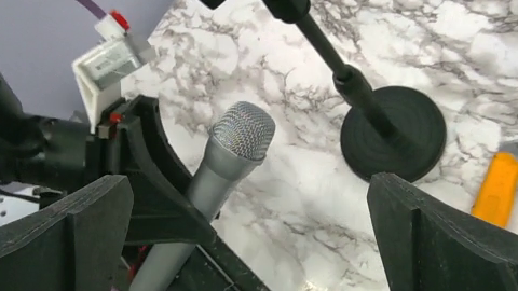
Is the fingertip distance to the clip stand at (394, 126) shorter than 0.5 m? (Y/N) Y.
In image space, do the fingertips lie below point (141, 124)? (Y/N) Y.
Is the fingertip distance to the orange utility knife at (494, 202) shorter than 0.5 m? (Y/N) Y.
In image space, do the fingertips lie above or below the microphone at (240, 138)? Below.
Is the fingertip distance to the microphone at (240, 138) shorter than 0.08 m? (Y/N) N.
